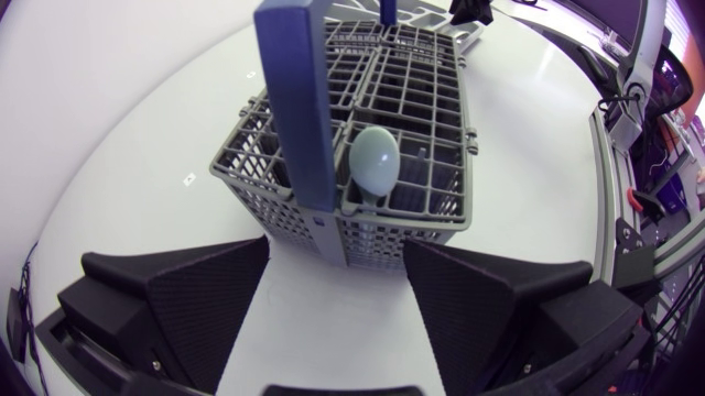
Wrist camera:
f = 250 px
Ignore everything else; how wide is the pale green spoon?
22 millimetres or so.
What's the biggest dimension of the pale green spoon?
37 millimetres, roughly.
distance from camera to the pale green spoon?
Close to 104 millimetres.
